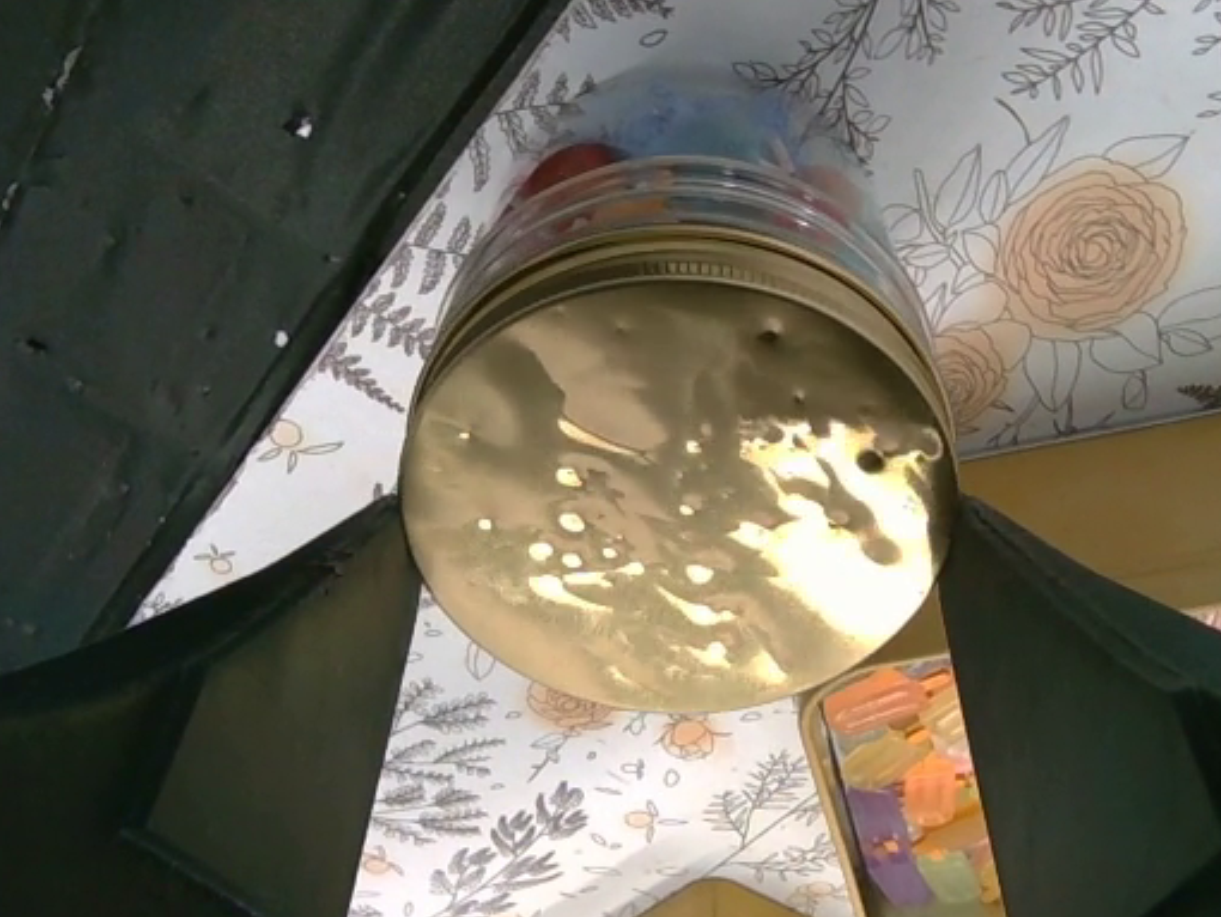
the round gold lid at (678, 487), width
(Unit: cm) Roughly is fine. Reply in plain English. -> The span of the round gold lid at (678, 487) from edge to edge is 8 cm.
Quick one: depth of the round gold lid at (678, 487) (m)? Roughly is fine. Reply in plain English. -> The distance between the lens and the round gold lid at (678, 487) is 0.13 m.
